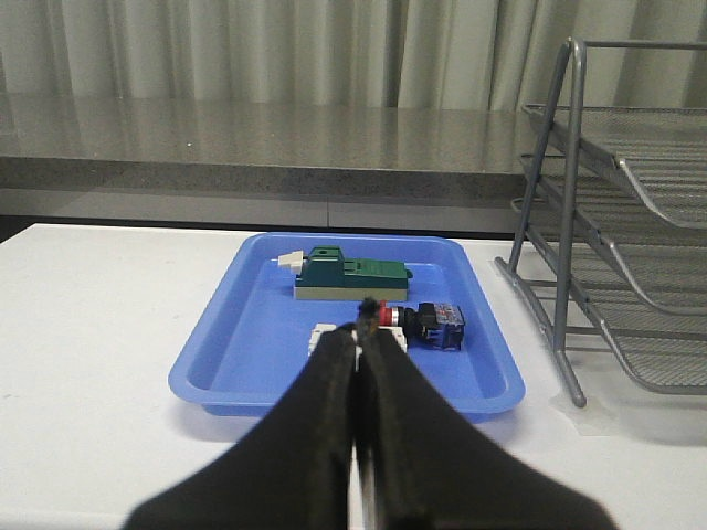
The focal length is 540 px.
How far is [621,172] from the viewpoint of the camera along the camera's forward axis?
37.0cm

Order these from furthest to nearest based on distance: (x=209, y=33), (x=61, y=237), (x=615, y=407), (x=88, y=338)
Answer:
(x=209, y=33) > (x=61, y=237) > (x=88, y=338) > (x=615, y=407)

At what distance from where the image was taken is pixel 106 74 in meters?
1.20

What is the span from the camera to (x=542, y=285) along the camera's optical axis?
571mm

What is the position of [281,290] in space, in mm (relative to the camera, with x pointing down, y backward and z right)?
(50, -567, -76)

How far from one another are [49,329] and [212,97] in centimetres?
81.0

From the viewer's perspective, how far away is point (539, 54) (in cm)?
117.3

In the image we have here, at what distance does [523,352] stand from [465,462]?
17.43 inches

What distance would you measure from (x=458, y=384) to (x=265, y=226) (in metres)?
0.39

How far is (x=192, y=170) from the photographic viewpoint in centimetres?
70.3

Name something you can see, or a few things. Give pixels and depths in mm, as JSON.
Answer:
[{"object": "button", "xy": [420, 322], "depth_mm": 478}]

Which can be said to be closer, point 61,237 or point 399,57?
point 61,237

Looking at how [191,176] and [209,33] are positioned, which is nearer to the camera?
[191,176]

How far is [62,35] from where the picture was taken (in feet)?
3.76

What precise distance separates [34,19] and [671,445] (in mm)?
1316

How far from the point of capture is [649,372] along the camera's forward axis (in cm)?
42.4

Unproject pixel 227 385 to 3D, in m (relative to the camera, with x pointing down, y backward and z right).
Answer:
(0.110, -0.419, -0.098)

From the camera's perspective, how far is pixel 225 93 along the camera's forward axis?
1212 mm
